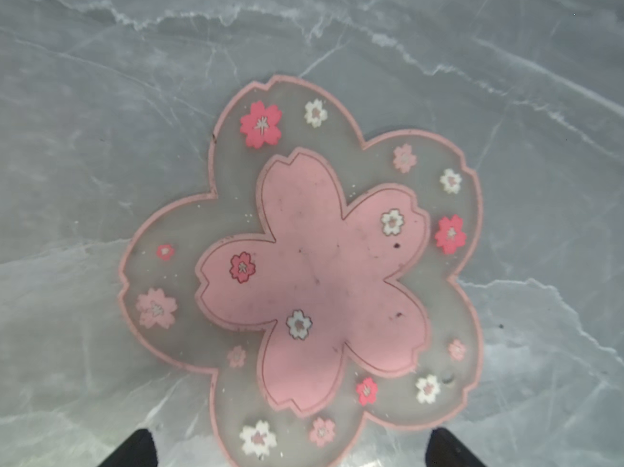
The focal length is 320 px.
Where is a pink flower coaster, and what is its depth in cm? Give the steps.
Location: (306, 300)
Endpoints: (191, 370), (465, 164)
Span in pixels = sqrt((465 - 191)^2 + (370 - 164)^2) = 343 px
True span: about 14.4 cm
Depth = focal length * true span / span in pixels = 320 * 14.4 / 343 = 13.4 cm
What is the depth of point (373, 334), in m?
0.137
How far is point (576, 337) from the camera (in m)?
0.152
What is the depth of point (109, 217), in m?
0.125
